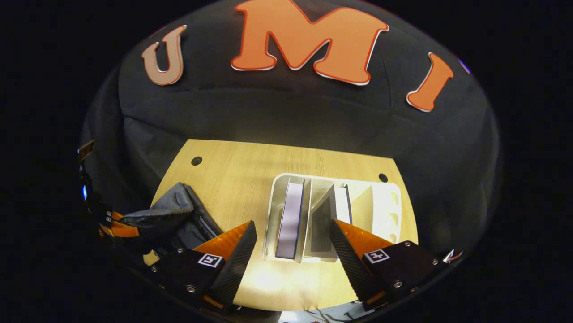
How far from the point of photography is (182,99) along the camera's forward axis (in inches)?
14.62

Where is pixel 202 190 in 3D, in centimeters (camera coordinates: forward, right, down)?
(47.0, -32.2, 10.8)

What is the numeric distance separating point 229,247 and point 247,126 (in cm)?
51.2

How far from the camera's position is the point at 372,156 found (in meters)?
0.651

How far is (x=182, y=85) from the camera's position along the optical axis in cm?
31.4

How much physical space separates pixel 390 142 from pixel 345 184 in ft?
1.321

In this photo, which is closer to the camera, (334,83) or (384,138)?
(334,83)

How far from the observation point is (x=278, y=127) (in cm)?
52.1

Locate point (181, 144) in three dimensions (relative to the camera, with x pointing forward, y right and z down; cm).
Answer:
(64.1, -59.3, -13.1)

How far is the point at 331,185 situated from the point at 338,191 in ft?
0.285

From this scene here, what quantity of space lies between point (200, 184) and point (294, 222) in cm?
44.5

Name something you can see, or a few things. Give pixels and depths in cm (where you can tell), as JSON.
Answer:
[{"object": "purple-edged book", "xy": [290, 220], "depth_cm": 22.1}, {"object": "white bookshelf", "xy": [385, 211], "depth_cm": 29.3}, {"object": "grey-covered book", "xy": [322, 222]}, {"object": "light wooden table", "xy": [250, 179], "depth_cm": 52.0}]

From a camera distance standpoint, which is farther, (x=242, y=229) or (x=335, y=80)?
(x=335, y=80)

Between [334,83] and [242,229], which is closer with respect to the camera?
[242,229]

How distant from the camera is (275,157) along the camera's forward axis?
0.599m

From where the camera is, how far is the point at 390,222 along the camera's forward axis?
275mm

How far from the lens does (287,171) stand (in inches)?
21.90

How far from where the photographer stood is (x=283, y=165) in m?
0.575
